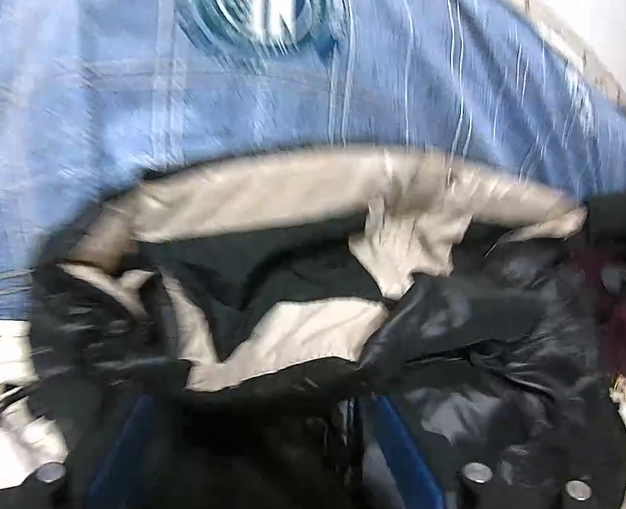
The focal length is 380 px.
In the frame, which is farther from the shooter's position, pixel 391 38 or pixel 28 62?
pixel 391 38

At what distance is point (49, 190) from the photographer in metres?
0.26

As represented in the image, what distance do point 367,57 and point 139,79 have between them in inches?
9.04

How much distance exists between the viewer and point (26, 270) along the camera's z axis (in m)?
0.26

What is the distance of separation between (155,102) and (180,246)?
15.9cm

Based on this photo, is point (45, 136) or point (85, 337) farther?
point (45, 136)

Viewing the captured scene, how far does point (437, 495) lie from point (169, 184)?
20.2 cm

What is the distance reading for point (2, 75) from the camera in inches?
8.51

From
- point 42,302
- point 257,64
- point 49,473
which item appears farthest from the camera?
point 257,64

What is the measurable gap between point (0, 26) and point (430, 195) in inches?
15.85

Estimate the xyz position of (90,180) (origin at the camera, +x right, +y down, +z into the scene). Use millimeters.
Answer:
(-180, -65, 272)

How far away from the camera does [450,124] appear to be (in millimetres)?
433

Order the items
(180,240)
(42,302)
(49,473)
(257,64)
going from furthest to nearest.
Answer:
(257,64) > (180,240) > (42,302) > (49,473)

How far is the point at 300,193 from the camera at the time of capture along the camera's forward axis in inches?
10.26

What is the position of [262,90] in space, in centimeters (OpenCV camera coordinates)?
(-4.3, -15.4, 33.3)

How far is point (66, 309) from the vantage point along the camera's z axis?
0.17 meters

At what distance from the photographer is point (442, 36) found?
15.66 inches

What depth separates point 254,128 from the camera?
1.116 ft

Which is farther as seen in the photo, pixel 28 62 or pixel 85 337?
pixel 28 62

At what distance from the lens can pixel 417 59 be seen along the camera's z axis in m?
0.39

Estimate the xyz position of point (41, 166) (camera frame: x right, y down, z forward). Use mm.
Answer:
(-220, -80, 252)

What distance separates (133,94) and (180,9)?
0.09 m

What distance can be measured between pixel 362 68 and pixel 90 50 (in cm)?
26.4
